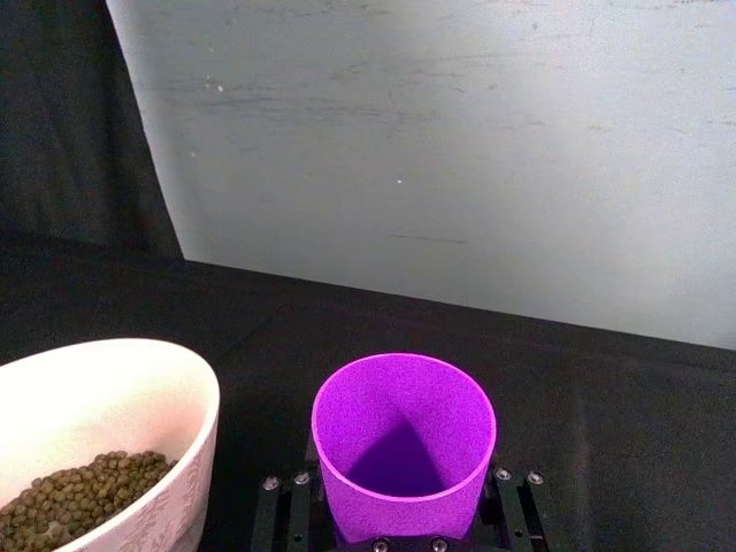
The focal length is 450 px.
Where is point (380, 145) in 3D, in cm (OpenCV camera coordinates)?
(2.0, -20.1, 69.3)

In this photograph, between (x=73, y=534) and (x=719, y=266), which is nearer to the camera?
(x=73, y=534)

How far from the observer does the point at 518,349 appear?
1.144 ft

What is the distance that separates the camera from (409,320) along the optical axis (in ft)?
1.28

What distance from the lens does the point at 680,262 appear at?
1.973 feet

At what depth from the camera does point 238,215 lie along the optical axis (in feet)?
2.79

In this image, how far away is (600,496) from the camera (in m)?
0.23

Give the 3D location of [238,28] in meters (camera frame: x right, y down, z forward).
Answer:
(-0.202, -0.391, 0.706)

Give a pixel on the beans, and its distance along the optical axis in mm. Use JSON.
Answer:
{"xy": [81, 496], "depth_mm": 221}

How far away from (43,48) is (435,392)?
84.9 cm

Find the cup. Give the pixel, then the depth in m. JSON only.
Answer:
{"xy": [401, 442], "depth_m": 0.164}

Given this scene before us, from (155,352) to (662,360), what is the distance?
34.3cm

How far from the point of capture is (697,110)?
1.735ft

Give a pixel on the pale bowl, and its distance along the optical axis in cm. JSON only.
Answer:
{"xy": [150, 397], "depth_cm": 24.1}

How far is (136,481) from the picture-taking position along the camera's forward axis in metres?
0.23

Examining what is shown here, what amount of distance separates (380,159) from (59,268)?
1.489ft

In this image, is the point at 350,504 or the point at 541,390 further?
the point at 541,390

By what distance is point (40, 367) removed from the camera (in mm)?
227

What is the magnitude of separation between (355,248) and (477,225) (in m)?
0.21

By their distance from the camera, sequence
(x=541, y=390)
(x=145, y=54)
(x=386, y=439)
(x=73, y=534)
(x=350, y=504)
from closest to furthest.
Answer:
(x=350, y=504), (x=386, y=439), (x=73, y=534), (x=541, y=390), (x=145, y=54)
